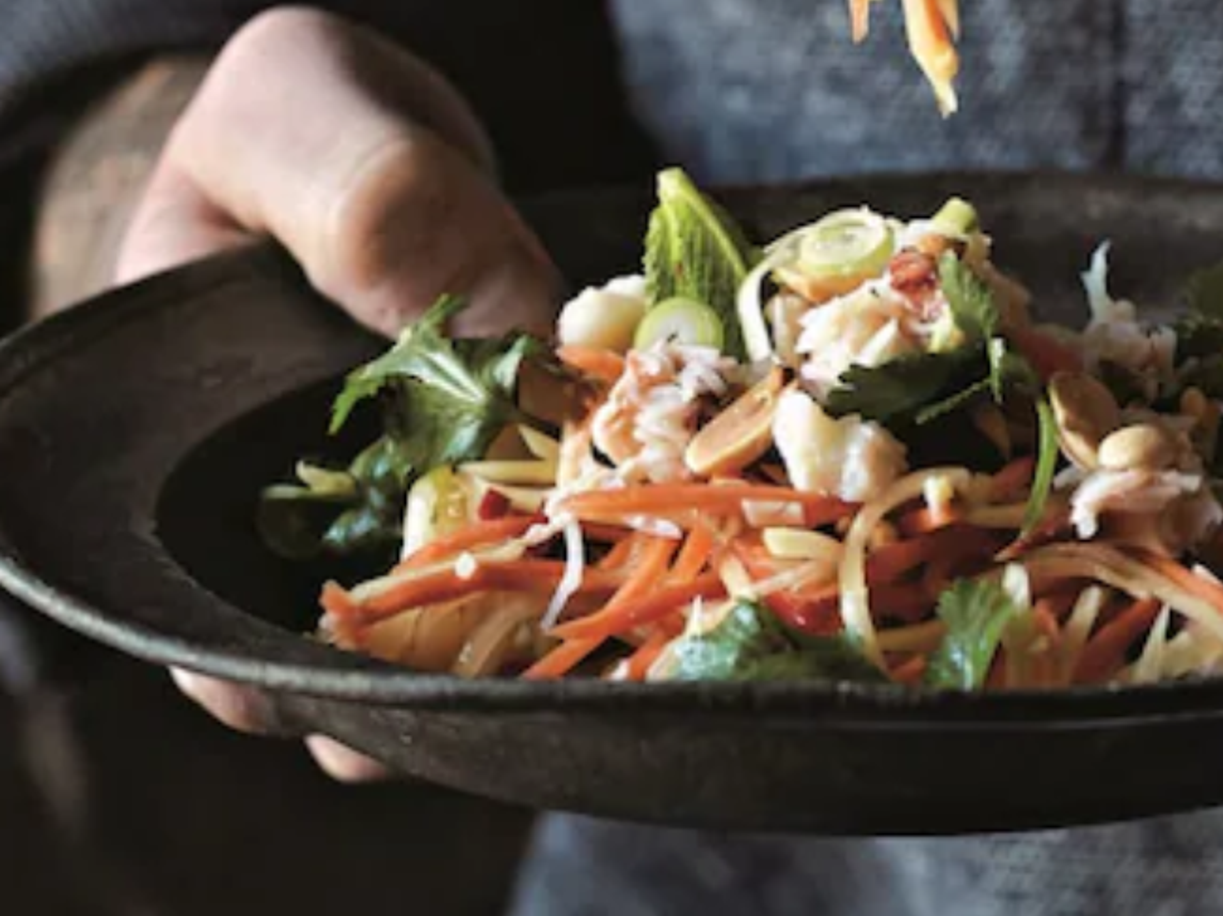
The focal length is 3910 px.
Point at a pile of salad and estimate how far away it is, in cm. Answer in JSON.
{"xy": [890, 480], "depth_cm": 57.4}
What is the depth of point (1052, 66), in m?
0.774
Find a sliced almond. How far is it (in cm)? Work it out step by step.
Position in the image: (738, 429)
Edges: (697, 473), (785, 373)
Apparent size = √((785 − 697)² + (473 − 373)²) = 133 px
Physical size ≈ 2.0 cm
Distance from the camera = focal length × physical size / apparent size = 3910 × 2.0 / 133 = 58.8 cm
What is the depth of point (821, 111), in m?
0.804
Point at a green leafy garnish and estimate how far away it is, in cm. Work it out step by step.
Position in the image: (412, 439)
Edges: (285, 552), (514, 333)
Apparent size = √((514 − 285)² + (552 − 333)²) = 317 px
Physical size ≈ 5.0 cm
Distance from the camera = focal length × physical size / apparent size = 3910 × 5.0 / 317 = 61.7 cm
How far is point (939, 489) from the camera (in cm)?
57.1
